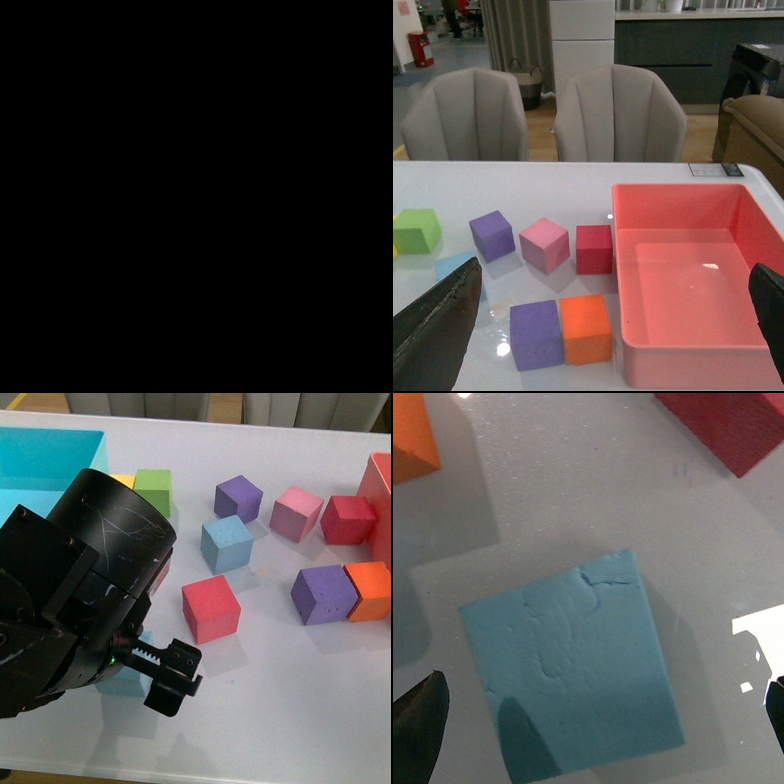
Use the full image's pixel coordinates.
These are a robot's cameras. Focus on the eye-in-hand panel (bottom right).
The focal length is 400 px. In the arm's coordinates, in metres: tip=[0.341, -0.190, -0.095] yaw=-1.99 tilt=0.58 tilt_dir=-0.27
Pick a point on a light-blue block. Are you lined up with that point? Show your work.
Light-blue block: at (570, 657)
Where the gripper would land: (602, 677)
Error right in the image ~ -0.009 m
Error up in the image ~ 0.006 m
Image right, in the arm's axes = (cos(yaw), sin(yaw)) = (cos(-1.99), sin(-1.99)) = (-0.407, -0.913)
Image up, in the arm's axes = (-sin(yaw), cos(yaw)) = (0.913, -0.407)
Move = error right * image right + error up * image up = -0.009 * (-0.407, -0.913) + 0.006 * (0.913, -0.407) = (0.009, 0.006) m
New position = tip + move = (0.341, -0.190) + (0.009, 0.006) = (0.350, -0.184) m
Length of the move = sqrt(0.009**2 + 0.006**2) = 0.011 m
Lined up (within 0.02 m)? 0.011 < 0.02, so yes
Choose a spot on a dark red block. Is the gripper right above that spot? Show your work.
Dark red block: at (750, 396)
Where the gripper would land: (602, 677)
Error right in the image ~ 0.043 m
Error up in the image ~ 0.085 m
Image right, in the arm's axes = (cos(yaw), sin(yaw)) = (cos(-1.99), sin(-1.99)) = (-0.407, -0.913)
Image up, in the arm's axes = (-sin(yaw), cos(yaw)) = (0.913, -0.407)
Move = error right * image right + error up * image up = 0.043 * (-0.407, -0.913) + 0.085 * (0.913, -0.407) = (0.060, -0.074) m
New position = tip + move = (0.341, -0.190) + (0.060, -0.074) = (0.401, -0.264) m
Length of the move = sqrt(0.060**2 + (-0.074)**2) = 0.095 m
Lined up (within 0.02 m)? 0.095 >= 0.02, so no
